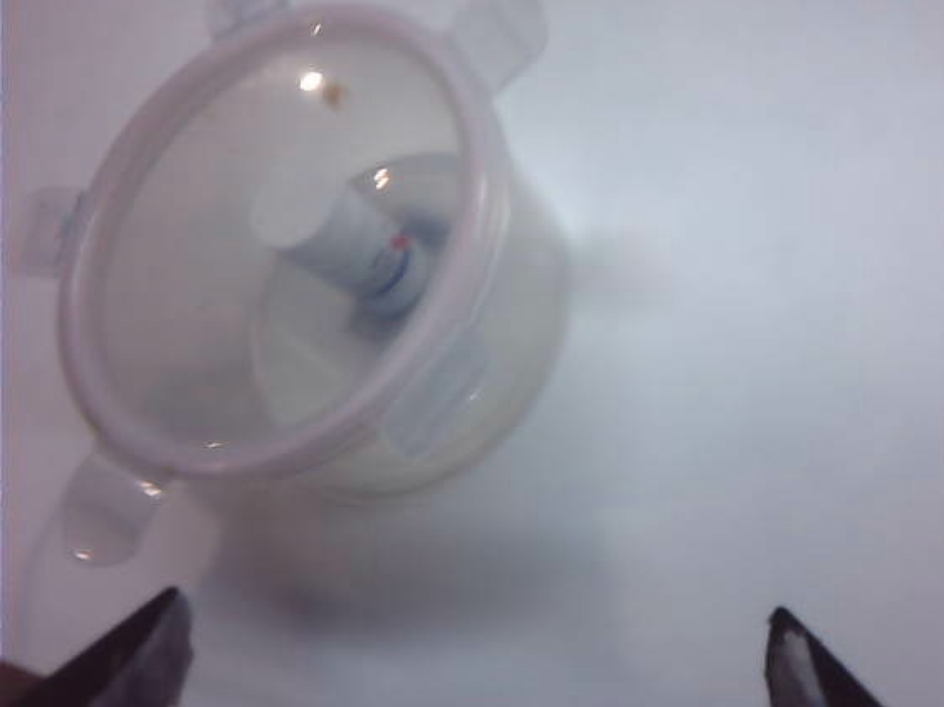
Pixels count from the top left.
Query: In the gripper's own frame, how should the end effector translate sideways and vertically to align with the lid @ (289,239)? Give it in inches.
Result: left: 3.0 inches, down: 1.1 inches
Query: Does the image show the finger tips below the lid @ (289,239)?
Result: yes
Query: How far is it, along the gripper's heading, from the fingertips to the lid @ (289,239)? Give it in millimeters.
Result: around 154 millimeters
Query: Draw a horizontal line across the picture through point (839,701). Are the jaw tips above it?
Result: yes
